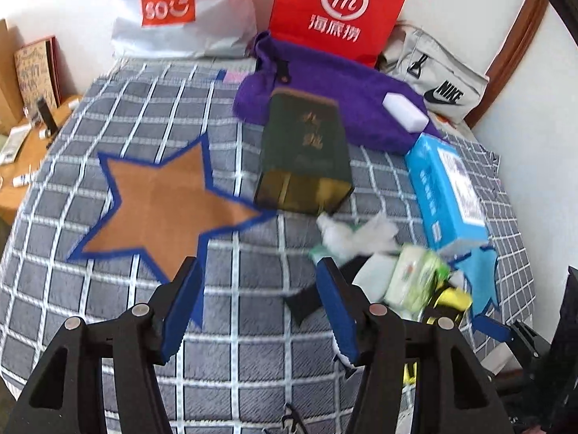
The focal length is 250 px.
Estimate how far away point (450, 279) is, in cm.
19.1
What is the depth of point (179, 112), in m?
0.28
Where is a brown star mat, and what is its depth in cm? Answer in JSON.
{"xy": [168, 202], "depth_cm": 21.9}
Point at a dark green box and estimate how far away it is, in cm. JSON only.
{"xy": [303, 154], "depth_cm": 19.9}
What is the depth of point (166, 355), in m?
0.06
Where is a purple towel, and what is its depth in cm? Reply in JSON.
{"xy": [335, 90], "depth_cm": 37.8}
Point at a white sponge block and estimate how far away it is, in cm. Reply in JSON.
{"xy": [406, 110], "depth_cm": 35.3}
